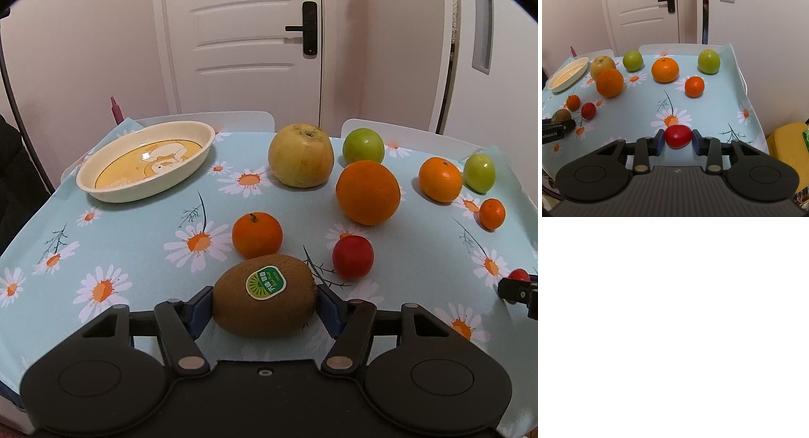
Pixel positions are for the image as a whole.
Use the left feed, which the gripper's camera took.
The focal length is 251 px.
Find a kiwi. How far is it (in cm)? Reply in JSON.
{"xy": [264, 300], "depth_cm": 12.3}
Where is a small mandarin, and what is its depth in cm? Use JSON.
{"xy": [257, 234], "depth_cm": 18.1}
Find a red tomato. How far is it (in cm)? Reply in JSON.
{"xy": [353, 256], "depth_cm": 16.5}
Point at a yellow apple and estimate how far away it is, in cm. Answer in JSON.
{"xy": [301, 155], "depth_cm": 23.1}
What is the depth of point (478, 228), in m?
0.211
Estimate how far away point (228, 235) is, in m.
0.217
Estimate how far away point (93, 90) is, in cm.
66.2
